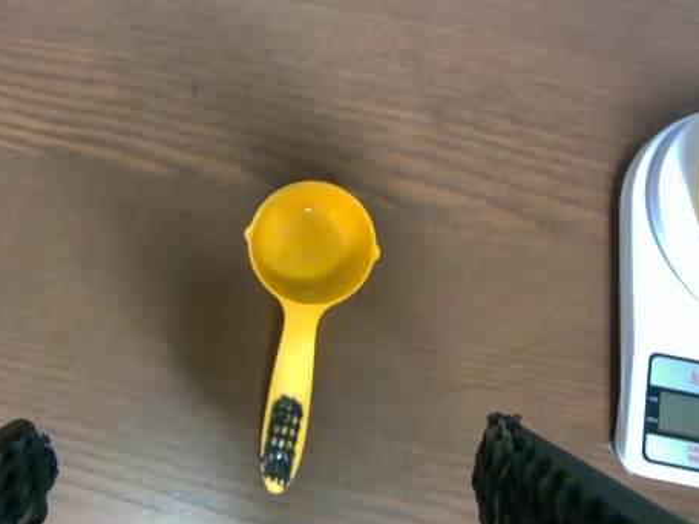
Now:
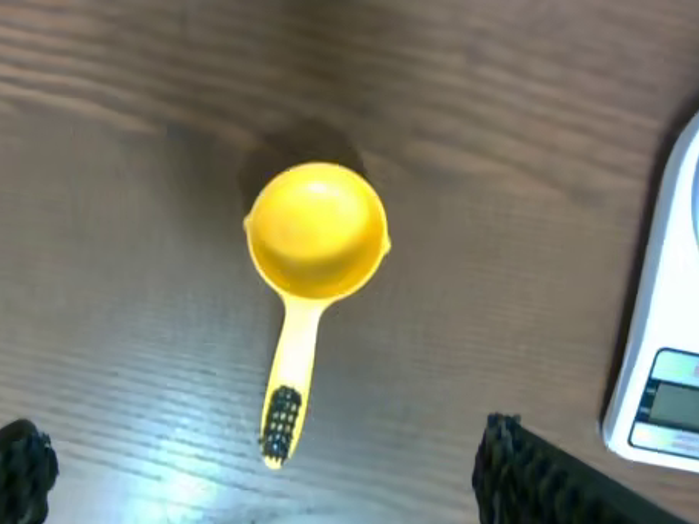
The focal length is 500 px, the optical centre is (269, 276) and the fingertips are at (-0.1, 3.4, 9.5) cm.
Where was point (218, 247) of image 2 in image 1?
[219, 272]
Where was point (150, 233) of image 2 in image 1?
[159, 259]
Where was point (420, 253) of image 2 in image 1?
[410, 276]
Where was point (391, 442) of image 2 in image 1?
[398, 464]
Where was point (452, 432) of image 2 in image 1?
[460, 454]
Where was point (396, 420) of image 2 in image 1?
[401, 441]
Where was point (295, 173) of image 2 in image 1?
[290, 189]
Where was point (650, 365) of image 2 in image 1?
[646, 372]
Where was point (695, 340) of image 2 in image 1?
[684, 346]
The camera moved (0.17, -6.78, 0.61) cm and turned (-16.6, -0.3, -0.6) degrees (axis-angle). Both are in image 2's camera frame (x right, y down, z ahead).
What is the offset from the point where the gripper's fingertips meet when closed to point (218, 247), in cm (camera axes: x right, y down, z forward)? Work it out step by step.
Match in image 1: (219, 272)
Lens distortion: small
With the camera's turn undone = (219, 272) rotated by (16.6, 0.3, 0.6) degrees = (220, 122)
Shift in y = 122 - 247 = -125 px
Pixels from centre = 122 - 276 = -154 px
Depth = (focal length * move down - pixels from centre * move ahead) / shift = (500 * (-6.78) - (-154) * 0.61) / (-125) = (-3390 - (-93.94)) / (-125) = -3296.06 / (-125) = 26.4 cm
Right of the camera = (x - centre x) * depth / focal length = (218 - 269) * 26.4 / 500 = -2.7 cm
Down from the camera = (y - centre y) * depth / focal length = (247 - 276) * 26.4 / 500 = -1.5 cm
Offset = (right, down, depth) - fingertips = (-2.7, -1.5, 26.4) - (-0.1, 3.4, 9.5) = (-2.6, -4.9, 16.9) cm
Between the fingers? no
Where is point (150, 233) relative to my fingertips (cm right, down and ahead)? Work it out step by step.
Match in image 1: (159, 259)
Lens distortion: small
With the camera's turn undone = (159, 259) rotated by (16.6, 0.3, 0.6) degrees = (157, 107)
Shift in y = 107 - 233 = -126 px
Pixels from centre = 107 - 276 = -169 px
Depth = (focal length * move down - pixels from centre * move ahead) / shift = (500 * (-6.78) - (-169) * 0.61) / (-126) = (-3390 - (-103.09)) / (-126) = -3286.91 / (-126) = 26.1 cm
Right of the camera = (x - centre x) * depth / focal length = (150 - 269) * 26.1 / 500 = -6.2 cm
Down from the camera = (y - centre y) * depth / focal length = (233 - 276) * 26.1 / 500 = -2.2 cm
Offset = (right, down, depth) - fingertips = (-6.2, -2.2, 26.1) - (-0.1, 3.4, 9.5) = (-6.1, -5.6, 16.6) cm
Between the fingers? no
